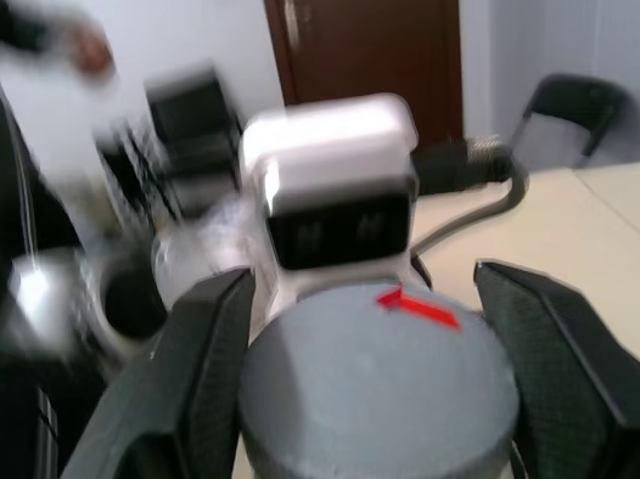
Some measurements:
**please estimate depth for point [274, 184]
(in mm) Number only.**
123

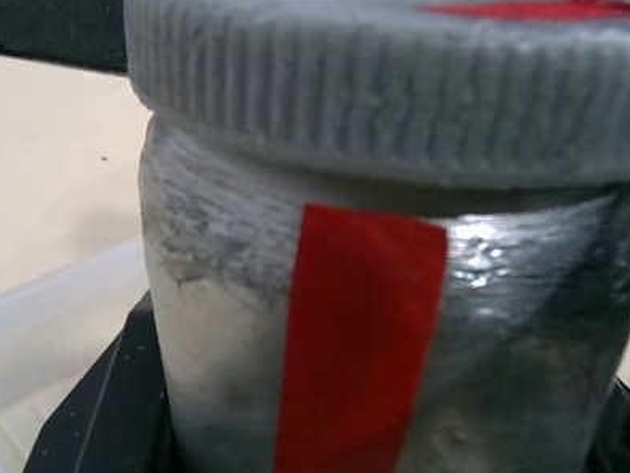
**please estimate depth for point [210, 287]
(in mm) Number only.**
55

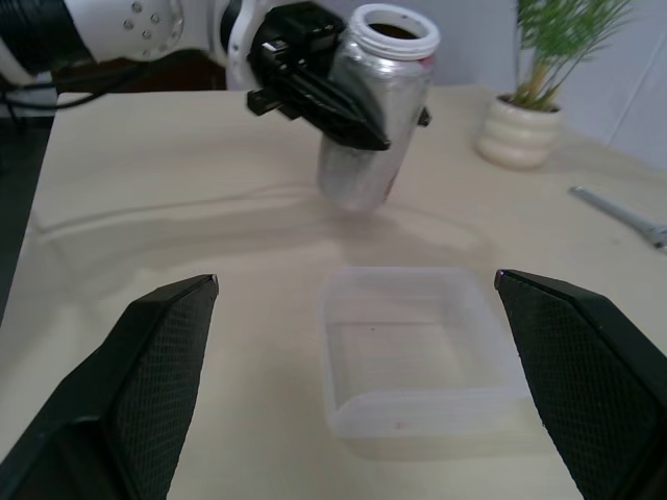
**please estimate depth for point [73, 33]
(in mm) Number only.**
235

